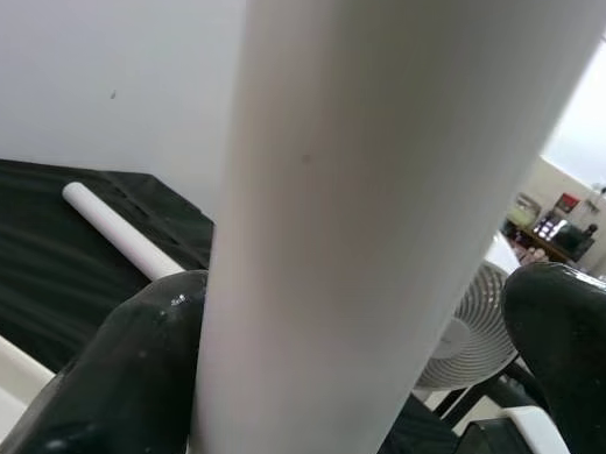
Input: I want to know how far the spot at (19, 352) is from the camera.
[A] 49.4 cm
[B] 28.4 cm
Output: B
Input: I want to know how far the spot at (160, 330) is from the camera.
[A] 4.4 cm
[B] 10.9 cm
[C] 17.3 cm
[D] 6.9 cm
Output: D
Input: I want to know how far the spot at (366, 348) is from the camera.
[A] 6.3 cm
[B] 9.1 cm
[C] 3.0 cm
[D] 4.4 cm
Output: A
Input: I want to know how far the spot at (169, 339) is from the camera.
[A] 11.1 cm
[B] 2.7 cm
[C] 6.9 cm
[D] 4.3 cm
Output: C
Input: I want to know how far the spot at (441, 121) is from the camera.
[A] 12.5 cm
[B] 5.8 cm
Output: B
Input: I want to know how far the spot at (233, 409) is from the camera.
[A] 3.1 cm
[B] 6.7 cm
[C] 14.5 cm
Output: B
